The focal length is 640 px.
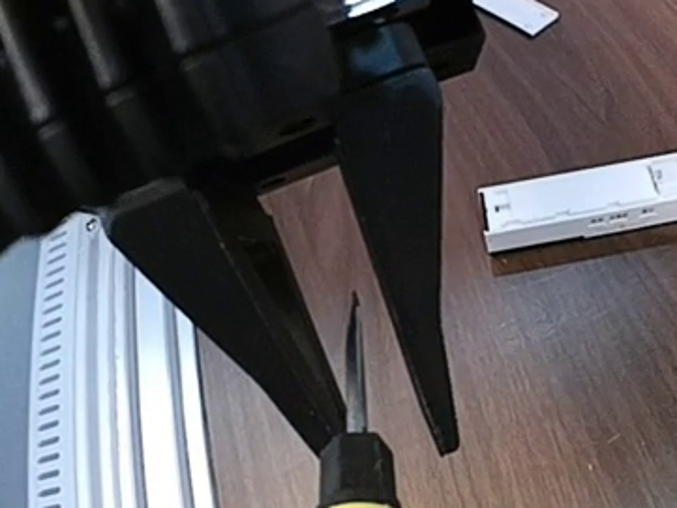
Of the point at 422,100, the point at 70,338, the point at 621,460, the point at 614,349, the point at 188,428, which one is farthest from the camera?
the point at 70,338

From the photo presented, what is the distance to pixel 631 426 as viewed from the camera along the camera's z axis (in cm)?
25.8

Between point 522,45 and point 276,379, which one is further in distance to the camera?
point 522,45

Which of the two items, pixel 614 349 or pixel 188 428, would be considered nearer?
pixel 614 349

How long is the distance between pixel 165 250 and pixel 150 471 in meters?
0.253

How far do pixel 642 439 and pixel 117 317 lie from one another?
0.311m

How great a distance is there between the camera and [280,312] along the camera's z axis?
0.125 metres

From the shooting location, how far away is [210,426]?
331mm

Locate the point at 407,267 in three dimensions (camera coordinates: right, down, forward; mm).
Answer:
(13, 2, 118)

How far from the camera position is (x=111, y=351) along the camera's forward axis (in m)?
0.379

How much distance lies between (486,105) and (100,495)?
1.079ft

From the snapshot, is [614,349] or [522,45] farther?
[522,45]

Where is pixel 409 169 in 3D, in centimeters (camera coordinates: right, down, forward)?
(1.3, -1.5, 11.3)

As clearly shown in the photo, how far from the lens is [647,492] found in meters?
0.240

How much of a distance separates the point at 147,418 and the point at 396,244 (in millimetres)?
275

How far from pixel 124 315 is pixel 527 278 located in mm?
246

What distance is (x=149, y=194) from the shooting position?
11.2 cm

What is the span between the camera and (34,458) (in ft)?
1.161

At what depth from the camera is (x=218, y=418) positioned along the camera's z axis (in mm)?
333

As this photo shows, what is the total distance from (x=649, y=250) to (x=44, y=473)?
367mm

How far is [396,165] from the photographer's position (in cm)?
11.3

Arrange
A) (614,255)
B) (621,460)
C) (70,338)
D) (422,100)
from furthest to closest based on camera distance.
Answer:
(70,338)
(614,255)
(621,460)
(422,100)

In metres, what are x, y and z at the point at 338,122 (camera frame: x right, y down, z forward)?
(0.000, -0.023, 0.110)
